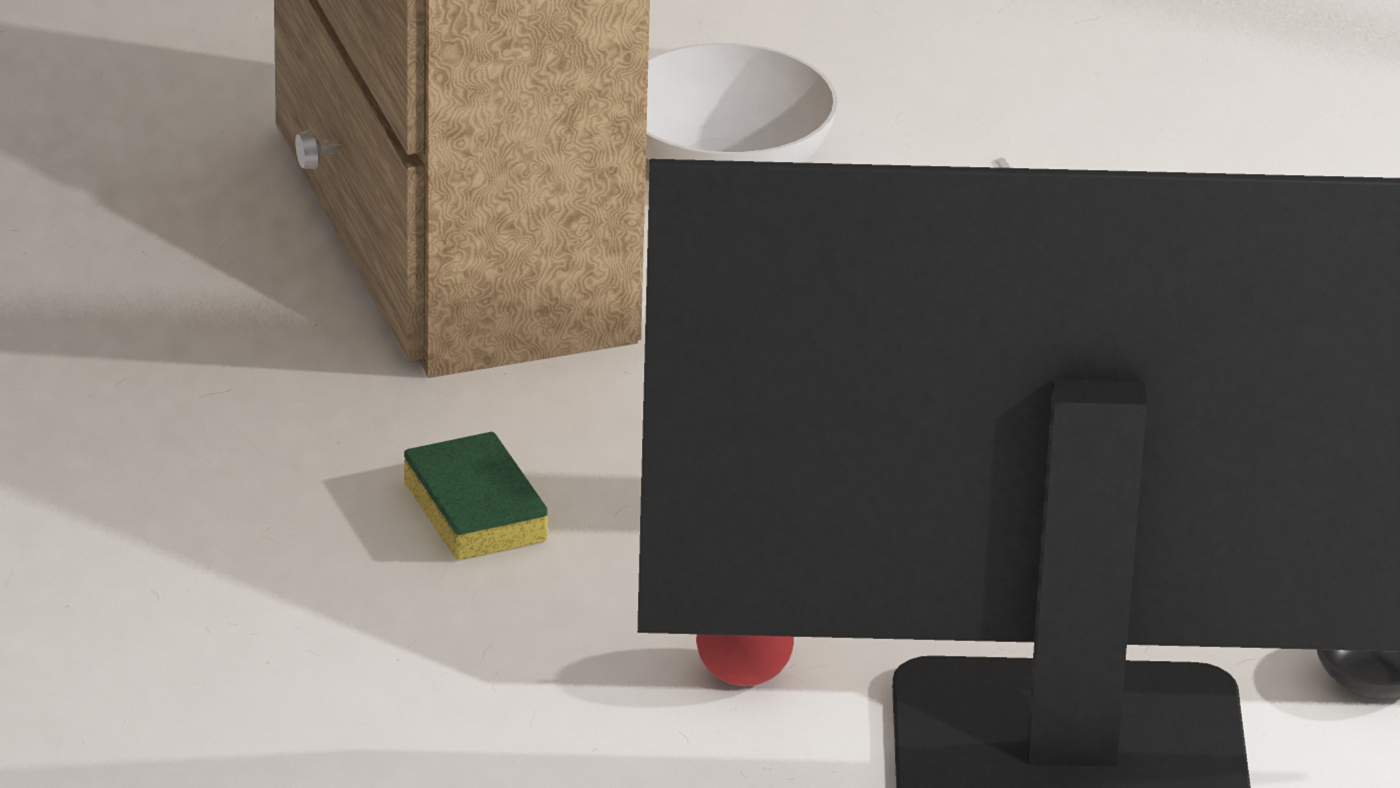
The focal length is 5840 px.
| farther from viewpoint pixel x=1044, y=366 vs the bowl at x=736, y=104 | The bowl at x=736, y=104. |
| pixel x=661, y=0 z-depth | 4.4 meters. |
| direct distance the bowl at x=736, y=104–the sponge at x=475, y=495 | 0.6 meters. |
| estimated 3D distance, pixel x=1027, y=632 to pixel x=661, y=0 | 1.0 meters. |
